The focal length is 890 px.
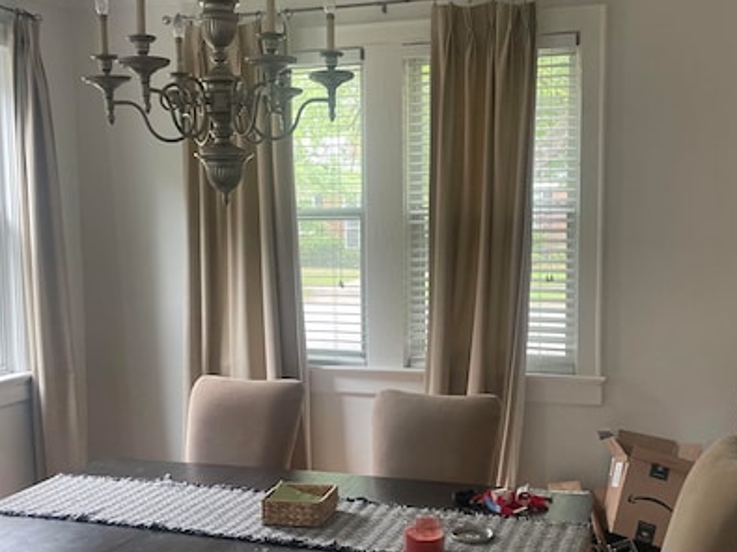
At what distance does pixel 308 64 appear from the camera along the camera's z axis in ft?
13.5

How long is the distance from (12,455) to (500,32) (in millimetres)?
2879

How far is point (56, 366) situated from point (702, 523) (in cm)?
312

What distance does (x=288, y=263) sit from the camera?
4.13 metres

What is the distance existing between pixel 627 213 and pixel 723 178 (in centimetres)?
40

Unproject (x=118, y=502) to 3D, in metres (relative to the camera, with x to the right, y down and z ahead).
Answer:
(-0.70, 0.63, 2.47)

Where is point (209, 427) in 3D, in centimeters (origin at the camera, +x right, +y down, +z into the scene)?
(-56, 54, 312)

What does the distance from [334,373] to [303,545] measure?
206 centimetres

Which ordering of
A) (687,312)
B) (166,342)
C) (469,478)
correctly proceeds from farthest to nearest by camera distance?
1. (166,342)
2. (687,312)
3. (469,478)

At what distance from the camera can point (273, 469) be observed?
291 cm

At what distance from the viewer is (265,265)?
4081 millimetres

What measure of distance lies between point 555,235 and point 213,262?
1578 mm

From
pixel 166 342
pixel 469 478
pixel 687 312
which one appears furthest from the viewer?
pixel 166 342

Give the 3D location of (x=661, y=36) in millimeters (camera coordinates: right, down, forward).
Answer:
(1202, -982, 3695)

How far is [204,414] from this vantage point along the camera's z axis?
3.13m

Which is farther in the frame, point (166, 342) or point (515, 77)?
point (166, 342)

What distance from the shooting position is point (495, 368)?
3833 millimetres

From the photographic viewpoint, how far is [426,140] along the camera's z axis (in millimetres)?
4023

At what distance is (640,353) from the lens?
149 inches

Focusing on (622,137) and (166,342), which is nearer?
(622,137)

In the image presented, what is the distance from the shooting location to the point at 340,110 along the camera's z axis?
4151 millimetres

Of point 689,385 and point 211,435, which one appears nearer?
point 211,435

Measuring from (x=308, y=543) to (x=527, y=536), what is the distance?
54 cm
